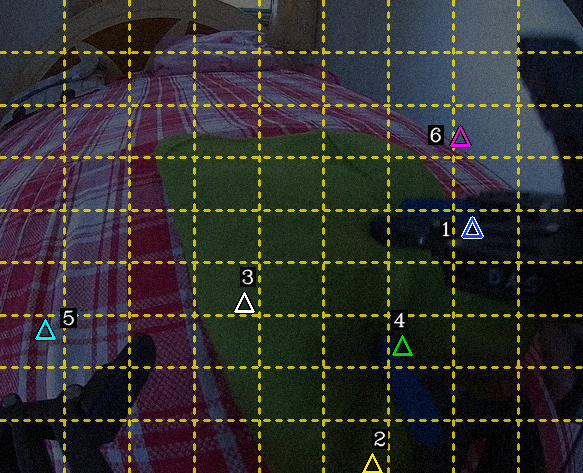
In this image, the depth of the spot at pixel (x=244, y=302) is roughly 111mm.
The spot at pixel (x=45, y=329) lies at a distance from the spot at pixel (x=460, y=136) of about 1674mm.
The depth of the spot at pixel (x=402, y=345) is 94mm.
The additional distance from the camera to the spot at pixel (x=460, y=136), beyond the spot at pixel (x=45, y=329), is 1076mm.
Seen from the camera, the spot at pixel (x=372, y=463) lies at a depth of 71mm.
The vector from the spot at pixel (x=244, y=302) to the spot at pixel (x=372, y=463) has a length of 91mm.
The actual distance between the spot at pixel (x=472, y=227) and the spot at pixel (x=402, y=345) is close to 55mm.
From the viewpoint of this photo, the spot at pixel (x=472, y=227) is 87mm away.
